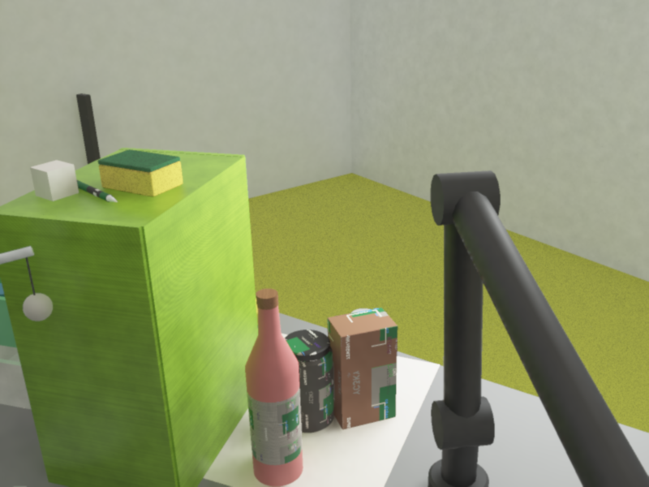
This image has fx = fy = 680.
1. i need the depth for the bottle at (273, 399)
37.3 inches
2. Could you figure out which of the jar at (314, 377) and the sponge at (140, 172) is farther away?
the jar
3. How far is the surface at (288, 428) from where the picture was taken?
38.4 inches
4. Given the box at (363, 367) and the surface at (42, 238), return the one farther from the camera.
the box at (363, 367)
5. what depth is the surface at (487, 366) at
110.1 inches
